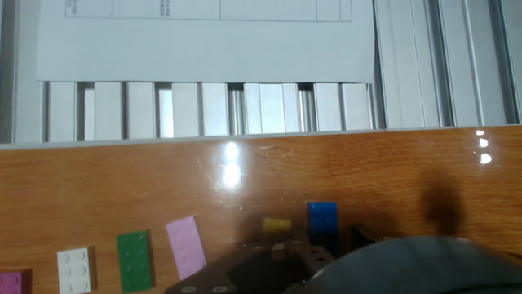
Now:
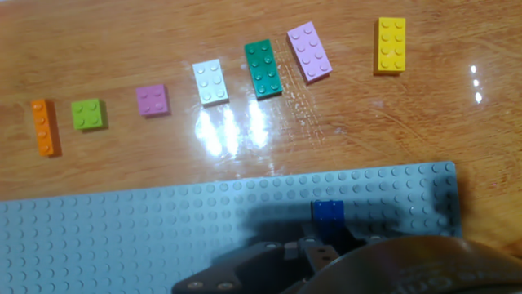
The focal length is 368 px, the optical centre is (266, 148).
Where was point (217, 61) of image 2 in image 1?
[86, 250]
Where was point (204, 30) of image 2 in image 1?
[83, 208]
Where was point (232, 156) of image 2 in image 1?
out of view
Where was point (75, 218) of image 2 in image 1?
out of view
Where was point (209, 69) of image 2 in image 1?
[75, 258]
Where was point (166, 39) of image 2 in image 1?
[41, 214]
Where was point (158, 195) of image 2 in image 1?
out of view
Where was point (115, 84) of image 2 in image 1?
out of view
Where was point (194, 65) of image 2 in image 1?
[60, 252]
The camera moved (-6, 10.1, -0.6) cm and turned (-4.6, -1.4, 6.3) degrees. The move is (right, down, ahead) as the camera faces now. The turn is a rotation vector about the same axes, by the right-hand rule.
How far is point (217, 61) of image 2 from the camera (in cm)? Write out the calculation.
In image 1: (86, 250)
Lens distortion: small
With the camera's turn undone = (86, 250) rotated by (4.6, 1.4, -6.3) degrees = (111, 236)
Parallax in y = 236 − 61 = 175 px
Pixels from centre = 236 − 148 = 88 px
Depth = (focal length × move down − pixels from centre × move ahead) / parallax = (368 × 10.1 − 88 × (-0.6)) / 175 = (3716.8 − (-52.8)) / 175 = 3769.6 / 175 = 21.5 cm
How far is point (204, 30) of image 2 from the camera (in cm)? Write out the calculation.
In image 1: (83, 208)
Lens distortion: small
With the camera's turn undone = (83, 208) rotated by (4.6, 1.4, -6.3) degrees = (102, 196)
Parallax in y = 196 − 30 = 166 px
Pixels from centre = 196 − 148 = 48 px
Depth = (focal length × move down − pixels from centre × move ahead) / parallax = (368 × 10.1 − 48 × (-0.6)) / 166 = (3716.8 − (-28.8)) / 166 = 3745.6 / 166 = 22.6 cm
